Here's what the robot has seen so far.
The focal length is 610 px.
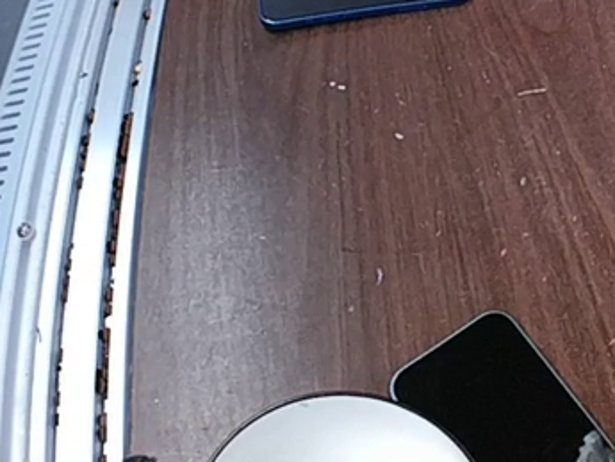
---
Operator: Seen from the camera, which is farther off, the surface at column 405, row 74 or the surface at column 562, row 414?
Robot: The surface at column 405, row 74
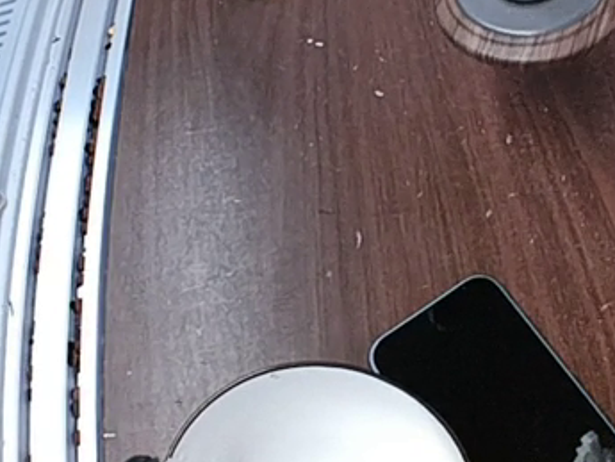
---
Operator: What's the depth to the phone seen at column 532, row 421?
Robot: 246 millimetres
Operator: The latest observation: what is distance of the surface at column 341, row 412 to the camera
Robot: 208 millimetres
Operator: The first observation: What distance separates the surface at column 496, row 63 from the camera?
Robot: 358 millimetres
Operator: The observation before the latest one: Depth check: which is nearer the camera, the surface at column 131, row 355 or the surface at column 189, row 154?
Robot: The surface at column 131, row 355
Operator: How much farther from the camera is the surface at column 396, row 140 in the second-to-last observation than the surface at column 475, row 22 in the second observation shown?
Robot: 100 millimetres
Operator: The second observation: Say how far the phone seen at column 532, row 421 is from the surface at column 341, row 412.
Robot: 97 millimetres
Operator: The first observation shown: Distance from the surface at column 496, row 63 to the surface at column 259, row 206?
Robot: 173 millimetres
